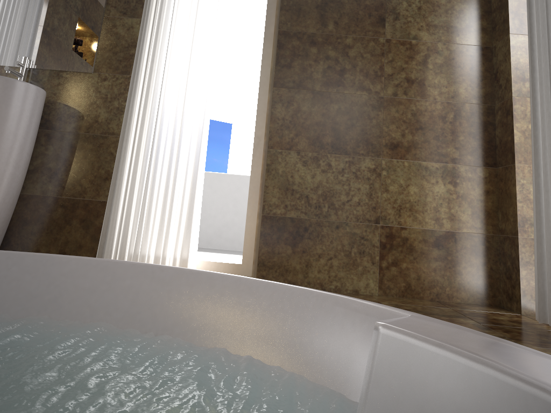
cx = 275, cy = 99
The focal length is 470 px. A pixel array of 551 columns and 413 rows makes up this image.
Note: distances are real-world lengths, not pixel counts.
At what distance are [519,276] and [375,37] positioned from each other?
1443 millimetres

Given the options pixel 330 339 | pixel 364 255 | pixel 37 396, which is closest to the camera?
pixel 37 396

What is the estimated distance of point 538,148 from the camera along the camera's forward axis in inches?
81.9

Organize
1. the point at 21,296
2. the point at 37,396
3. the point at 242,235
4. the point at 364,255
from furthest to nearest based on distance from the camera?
the point at 242,235 > the point at 364,255 > the point at 21,296 > the point at 37,396

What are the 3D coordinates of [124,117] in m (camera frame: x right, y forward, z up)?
(-0.84, 2.58, -0.10)

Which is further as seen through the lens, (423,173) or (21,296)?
(423,173)

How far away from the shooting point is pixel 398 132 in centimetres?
261

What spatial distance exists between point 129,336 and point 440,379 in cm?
67

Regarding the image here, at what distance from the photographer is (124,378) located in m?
0.73

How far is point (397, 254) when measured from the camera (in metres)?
2.45

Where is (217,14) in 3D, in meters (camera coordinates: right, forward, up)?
(-0.35, 2.78, 0.51)

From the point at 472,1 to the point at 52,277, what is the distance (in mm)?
2622

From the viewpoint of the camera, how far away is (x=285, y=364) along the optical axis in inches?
33.9

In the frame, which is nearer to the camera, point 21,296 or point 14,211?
point 21,296

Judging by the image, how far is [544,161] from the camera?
2.01 meters

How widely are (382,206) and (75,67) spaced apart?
6.25 feet

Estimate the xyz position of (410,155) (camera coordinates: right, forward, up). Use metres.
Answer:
(0.75, 2.58, -0.31)

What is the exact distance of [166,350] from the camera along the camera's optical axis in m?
0.91

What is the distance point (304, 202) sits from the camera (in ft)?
8.26

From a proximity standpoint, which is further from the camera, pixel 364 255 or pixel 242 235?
pixel 242 235

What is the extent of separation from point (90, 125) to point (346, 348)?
2.17m

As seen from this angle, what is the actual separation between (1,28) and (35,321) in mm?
2252

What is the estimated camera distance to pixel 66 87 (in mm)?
2675
